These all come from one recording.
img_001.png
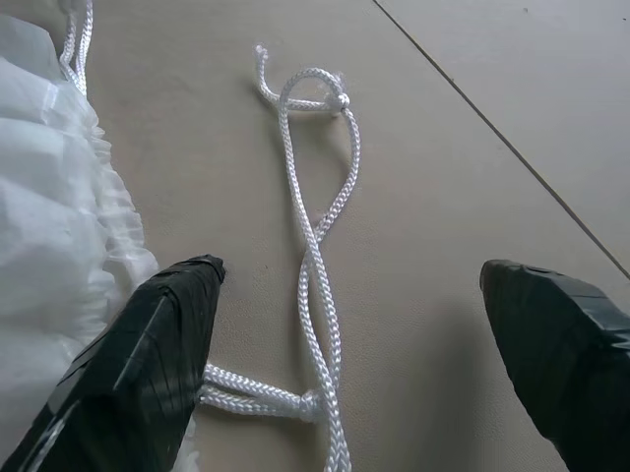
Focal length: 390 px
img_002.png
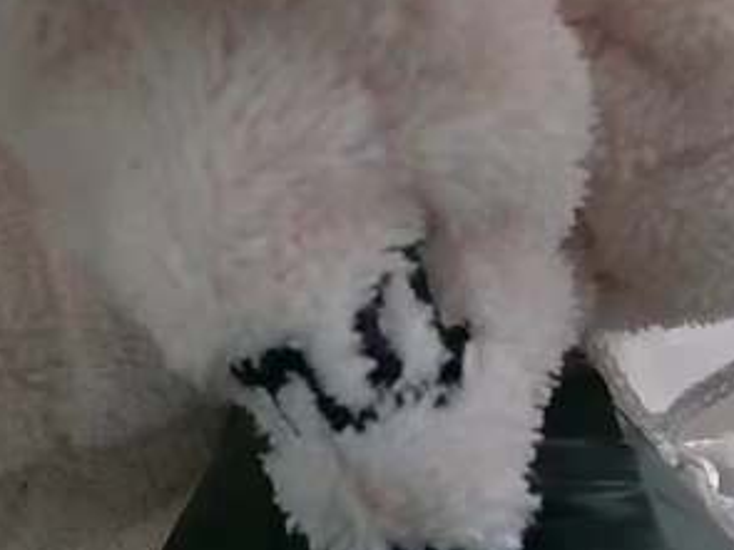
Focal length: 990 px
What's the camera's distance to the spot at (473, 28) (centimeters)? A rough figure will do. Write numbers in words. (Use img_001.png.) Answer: Nineteen centimetres.
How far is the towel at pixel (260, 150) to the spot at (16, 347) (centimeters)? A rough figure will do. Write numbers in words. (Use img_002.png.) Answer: Three centimetres.
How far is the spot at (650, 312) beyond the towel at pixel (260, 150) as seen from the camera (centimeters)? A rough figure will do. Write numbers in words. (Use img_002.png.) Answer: Two centimetres.
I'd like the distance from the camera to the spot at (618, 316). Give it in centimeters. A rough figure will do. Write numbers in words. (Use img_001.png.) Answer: Six centimetres.
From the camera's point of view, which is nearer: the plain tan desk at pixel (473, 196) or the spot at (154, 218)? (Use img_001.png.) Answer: The spot at (154, 218).
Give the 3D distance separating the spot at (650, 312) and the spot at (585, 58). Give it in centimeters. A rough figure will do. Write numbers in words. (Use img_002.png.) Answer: Two centimetres.
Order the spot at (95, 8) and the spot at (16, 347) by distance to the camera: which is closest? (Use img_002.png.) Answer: The spot at (95, 8).
